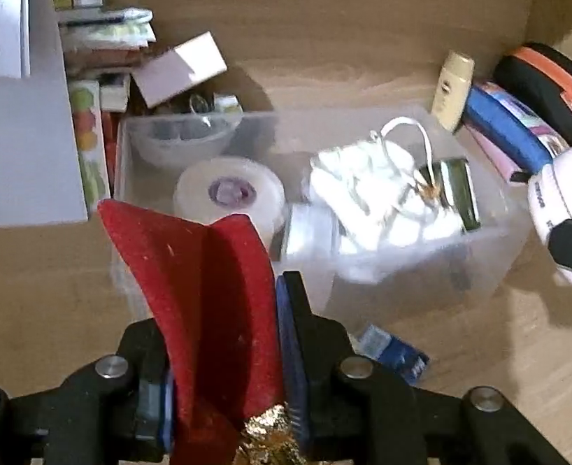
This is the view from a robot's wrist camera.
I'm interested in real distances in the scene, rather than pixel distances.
From point (398, 291) to point (342, 370) it is 186 mm.
The image puts point (111, 171) at a depth of 308 mm.
In camera coordinates, point (33, 200) has a depth of 284 mm.
Taking depth into account, point (77, 463) and point (458, 133) are 536 mm apart.
Point (342, 370) lies at roughly 82 mm from the camera.
Between point (138, 278) and point (398, 291), the object deeper in the scene is point (398, 291).
Point (458, 133) lies at roughly 502 mm from the camera.
Point (77, 463) sits 54 mm from the camera.
